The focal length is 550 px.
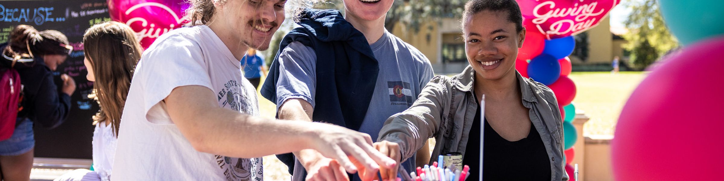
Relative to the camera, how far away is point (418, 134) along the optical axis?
161 cm

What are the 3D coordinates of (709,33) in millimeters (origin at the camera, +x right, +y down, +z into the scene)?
(589, -96, 935)

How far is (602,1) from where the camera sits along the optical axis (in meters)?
3.75

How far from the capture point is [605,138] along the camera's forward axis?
16.1 ft

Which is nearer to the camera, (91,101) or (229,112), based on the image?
(229,112)

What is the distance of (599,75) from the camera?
25625 millimetres

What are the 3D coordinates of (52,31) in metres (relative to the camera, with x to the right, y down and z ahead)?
(-2.45, -0.47, 4.38)

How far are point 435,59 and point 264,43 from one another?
102 ft

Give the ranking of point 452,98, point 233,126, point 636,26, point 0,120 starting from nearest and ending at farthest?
1. point 233,126
2. point 452,98
3. point 0,120
4. point 636,26

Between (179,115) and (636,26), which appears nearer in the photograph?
(179,115)

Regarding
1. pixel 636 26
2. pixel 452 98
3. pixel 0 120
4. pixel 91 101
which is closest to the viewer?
pixel 452 98

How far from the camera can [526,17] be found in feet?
12.7

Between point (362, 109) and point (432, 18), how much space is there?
84.5 ft

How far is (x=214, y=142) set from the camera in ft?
3.48

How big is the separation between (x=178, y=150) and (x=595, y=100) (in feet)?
43.8

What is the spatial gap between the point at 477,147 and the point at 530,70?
2.37 meters

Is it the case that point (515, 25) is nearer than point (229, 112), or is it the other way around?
point (229, 112)

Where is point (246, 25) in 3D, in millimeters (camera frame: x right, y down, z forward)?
(-300, -169, 1430)

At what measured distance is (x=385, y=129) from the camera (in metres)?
1.55

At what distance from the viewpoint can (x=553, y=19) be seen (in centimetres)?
379

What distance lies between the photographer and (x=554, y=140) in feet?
6.20

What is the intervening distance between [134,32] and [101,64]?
154 cm

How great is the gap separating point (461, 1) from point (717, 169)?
2574 cm
